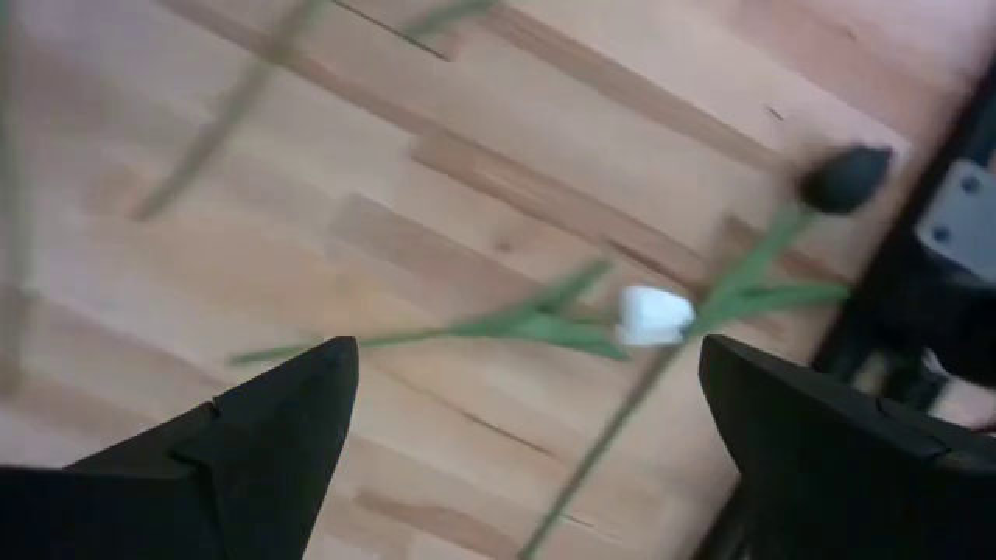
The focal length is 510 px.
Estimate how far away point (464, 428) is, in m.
0.320
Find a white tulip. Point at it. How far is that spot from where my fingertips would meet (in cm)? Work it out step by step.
Where the fingertips would meet: at (544, 361), depth ~ 10.9 cm
White tulip: at (659, 311), depth ~ 31.2 cm
Ahead = object depth - fingertip depth = 31.2 - 10.9 = 20.3 cm
Right of the fingertips ~ 9.1 cm
Down from the fingertips ~ 0.4 cm
Straight-line distance = sqrt(ahead**2 + right**2 + down**2) = sqrt(20.3**2 + 9.1**2 + 0.4**2) = 22.2 cm
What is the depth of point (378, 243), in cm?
29.5
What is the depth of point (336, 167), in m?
0.286
